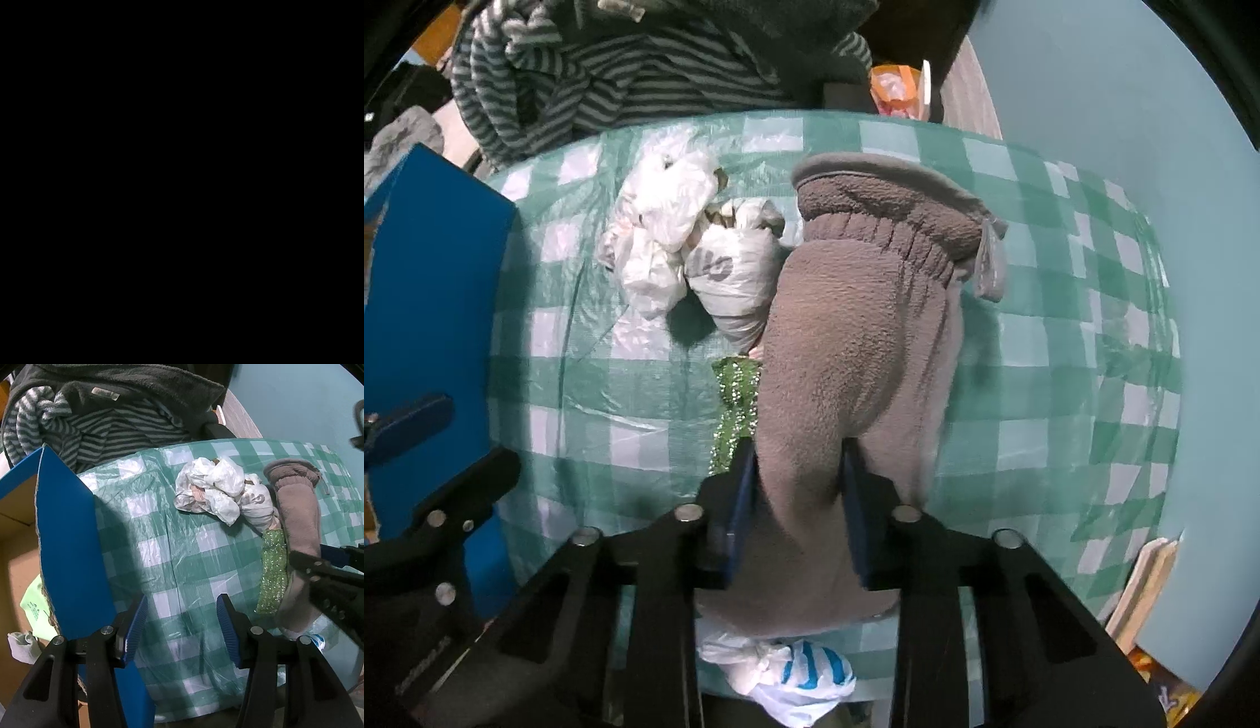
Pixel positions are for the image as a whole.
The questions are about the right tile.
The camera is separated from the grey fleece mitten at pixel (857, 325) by 9.8 cm.
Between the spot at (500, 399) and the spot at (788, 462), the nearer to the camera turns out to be the spot at (788, 462).
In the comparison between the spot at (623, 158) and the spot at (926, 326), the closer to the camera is the spot at (926, 326).
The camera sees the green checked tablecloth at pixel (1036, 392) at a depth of 16.3 cm.
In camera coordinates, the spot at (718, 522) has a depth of 7.4 cm.
